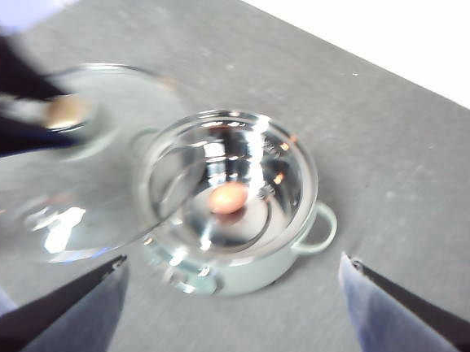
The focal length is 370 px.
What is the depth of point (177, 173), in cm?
52.8
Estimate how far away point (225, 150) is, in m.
0.536
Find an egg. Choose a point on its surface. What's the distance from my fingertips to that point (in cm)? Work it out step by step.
Where the fingertips would meet: pixel (241, 264), depth ≈ 13.4 cm
Egg: pixel (227, 199), depth ≈ 52.1 cm
Forward = object depth − fingertip depth = 52.1 − 13.4 = 38.7 cm
Right of the fingertips ≈ -2.0 cm
Down from the fingertips ≈ -1.8 cm
Total distance = √(forward² + right² + down²) = √(38.7² + (-2.0)² + (-1.8)²) = 38.8 cm
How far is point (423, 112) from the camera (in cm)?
71.0
